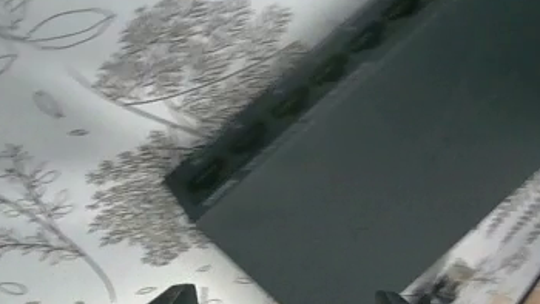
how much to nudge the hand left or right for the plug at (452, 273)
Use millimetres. 82 to the right
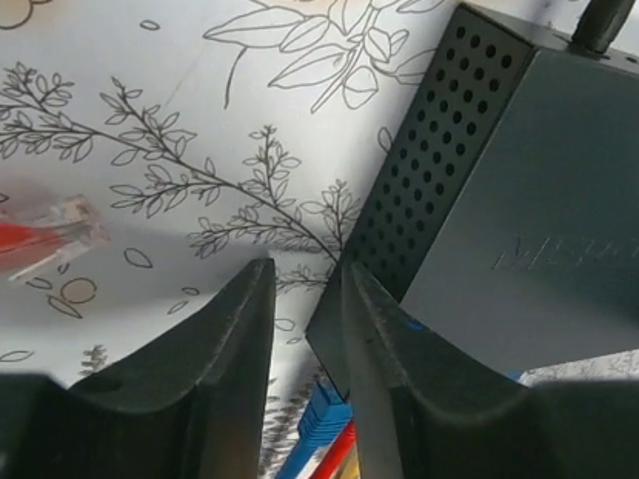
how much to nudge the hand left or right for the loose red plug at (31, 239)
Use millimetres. 44 to the left
